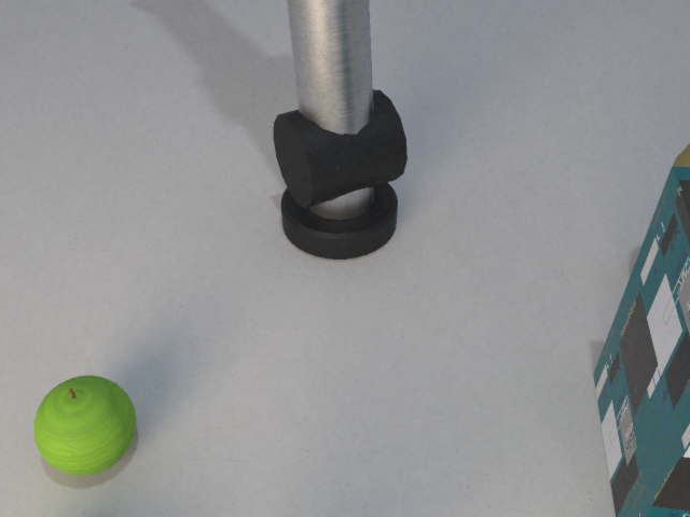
the spot at pixel (x=155, y=86) z distance from camera	98.8 centimetres.
the spot at pixel (x=229, y=336) z distance from camera	64.9 centimetres.
the spot at pixel (x=239, y=218) z distance from camera	77.5 centimetres.
the spot at pixel (x=350, y=176) z distance from camera	66.8 centimetres.
the spot at pixel (x=178, y=434) z distance from camera	57.2 centimetres.
the spot at pixel (x=69, y=393) z distance from camera	51.7 centimetres.
the spot at pixel (x=155, y=86) → the spot at pixel (x=69, y=393) length	58.6 centimetres.
the spot at pixel (x=303, y=238) distance from lens	71.6 centimetres.
